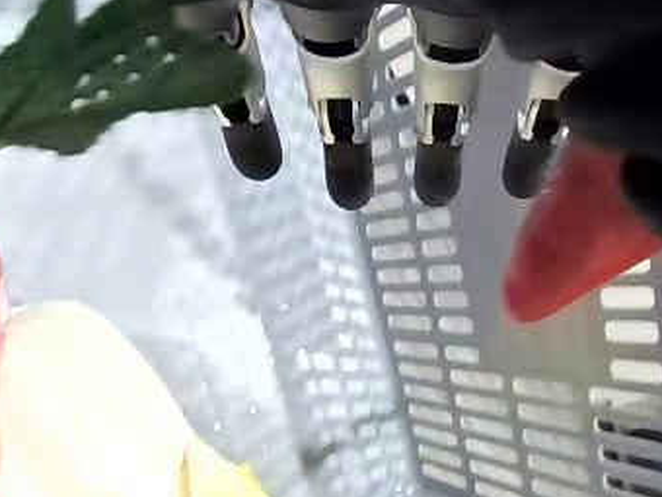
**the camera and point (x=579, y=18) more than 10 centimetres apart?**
No

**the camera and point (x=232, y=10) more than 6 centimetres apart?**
Yes

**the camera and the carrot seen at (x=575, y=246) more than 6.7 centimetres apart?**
Yes

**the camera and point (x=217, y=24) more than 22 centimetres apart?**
No

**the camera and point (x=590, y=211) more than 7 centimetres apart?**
Yes

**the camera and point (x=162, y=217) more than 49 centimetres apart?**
No

